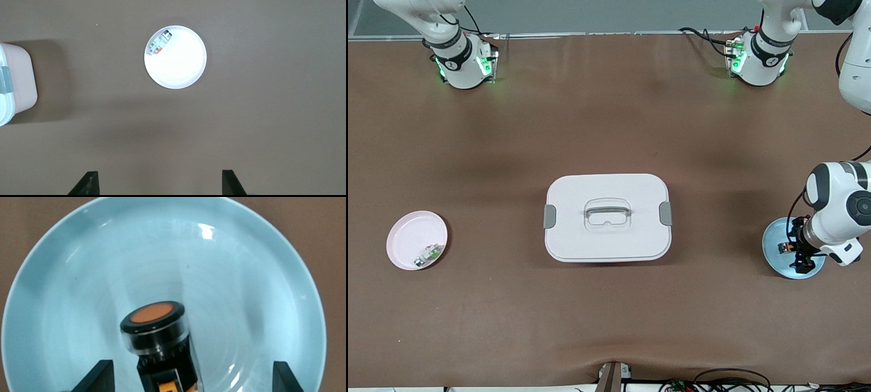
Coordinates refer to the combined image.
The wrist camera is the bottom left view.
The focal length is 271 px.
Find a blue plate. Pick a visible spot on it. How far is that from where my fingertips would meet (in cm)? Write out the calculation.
Where the fingertips would meet: pixel (193, 375), depth ≈ 16.4 cm
Blue plate: pixel (195, 243), depth ≈ 16.3 cm
Ahead = object depth - fingertip depth = 16.3 - 16.4 = -0.1 cm
Right of the fingertips ≈ 0.1 cm
Down from the fingertips ≈ -8.1 cm
Total distance = sqrt(ahead^2 + right^2 + down^2) = sqrt((-0.1)^2 + 0.1^2 + (-8.1)^2) = 8.1 cm
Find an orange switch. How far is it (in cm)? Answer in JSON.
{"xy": [164, 368], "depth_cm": 13.9}
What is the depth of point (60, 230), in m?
0.147
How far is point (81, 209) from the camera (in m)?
0.144
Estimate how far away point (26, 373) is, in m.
0.160
